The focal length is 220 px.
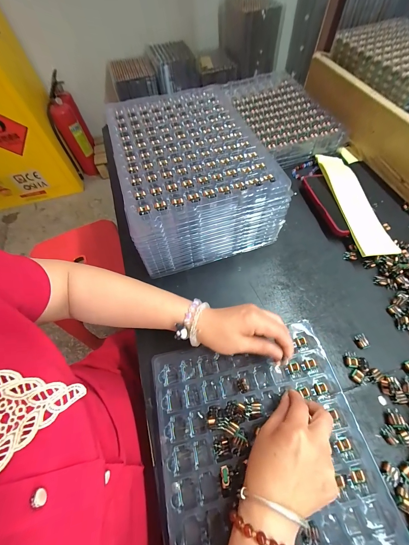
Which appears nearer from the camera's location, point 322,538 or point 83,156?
point 322,538

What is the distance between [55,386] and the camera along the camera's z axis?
19.3cm

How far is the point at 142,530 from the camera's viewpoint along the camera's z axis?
0.27m

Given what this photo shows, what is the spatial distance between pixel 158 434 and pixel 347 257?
41.2 cm

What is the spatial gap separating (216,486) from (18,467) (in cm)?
19.3

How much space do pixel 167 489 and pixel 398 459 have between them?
27.5cm

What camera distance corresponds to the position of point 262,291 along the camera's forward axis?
0.37 metres

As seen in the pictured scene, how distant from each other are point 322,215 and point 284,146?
0.613 feet

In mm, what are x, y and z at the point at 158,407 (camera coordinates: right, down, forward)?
(-60, 181, 289)

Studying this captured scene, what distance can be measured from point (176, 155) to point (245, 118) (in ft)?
1.03

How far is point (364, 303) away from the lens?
1.147 ft

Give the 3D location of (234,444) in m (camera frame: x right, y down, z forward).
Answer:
(0.036, 0.204, 0.251)

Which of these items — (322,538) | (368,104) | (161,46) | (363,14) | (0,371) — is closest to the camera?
(0,371)

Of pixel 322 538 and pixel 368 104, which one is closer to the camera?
pixel 322 538

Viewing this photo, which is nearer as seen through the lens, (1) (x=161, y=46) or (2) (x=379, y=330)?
(2) (x=379, y=330)

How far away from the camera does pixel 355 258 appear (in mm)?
386

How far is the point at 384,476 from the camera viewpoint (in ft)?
0.77

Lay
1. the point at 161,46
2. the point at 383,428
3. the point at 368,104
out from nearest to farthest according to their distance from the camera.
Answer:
the point at 383,428, the point at 368,104, the point at 161,46

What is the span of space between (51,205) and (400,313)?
77.64 inches

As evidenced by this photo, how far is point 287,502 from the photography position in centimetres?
18.3

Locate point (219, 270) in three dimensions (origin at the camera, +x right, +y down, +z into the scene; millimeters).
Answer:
(28, -3, 398)

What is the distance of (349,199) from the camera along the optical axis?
447 mm

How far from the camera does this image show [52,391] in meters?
0.19
